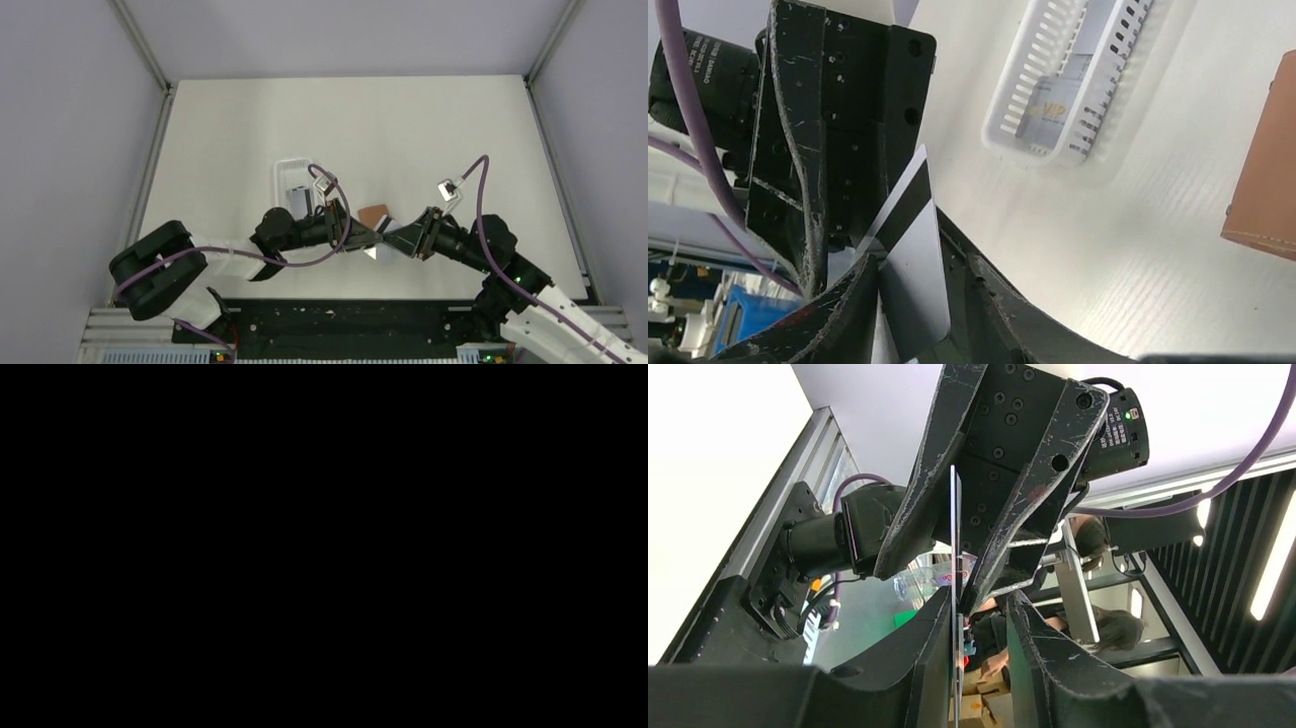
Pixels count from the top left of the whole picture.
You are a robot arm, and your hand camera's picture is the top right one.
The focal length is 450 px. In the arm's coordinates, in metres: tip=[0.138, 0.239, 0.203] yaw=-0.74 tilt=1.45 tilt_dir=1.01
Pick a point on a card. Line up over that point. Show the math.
Card: pixel (914, 293)
Going straight down, the gripper lands at: (1206, 331)
Offset right in the image ≈ 0.018 m (measured in the arm's xy plane; from this camera angle, the point appears left of the landing spot)
Offset up in the image ≈ -0.017 m (measured in the arm's xy plane; from this camera angle, the point appears above the landing spot)
Image right, in the arm's axes = (cos(yaw), sin(yaw)) = (cos(-0.74), sin(-0.74)) = (0.738, -0.674)
Image up, in the arm's axes = (-sin(yaw), cos(yaw)) = (0.674, 0.738)
Move = offset right × image right + offset up × image up = 0.018 × (0.738, -0.674) + (-0.017) × (0.674, 0.738) = (0.002, -0.025) m
New position = tip + move = (0.138, 0.239) + (0.002, -0.025) = (0.140, 0.214) m
Length of the move = √(0.002² + (-0.025)²) = 0.025 m
Already lined up (within 0.02 m)? 0.025 ≥ 0.02, so no
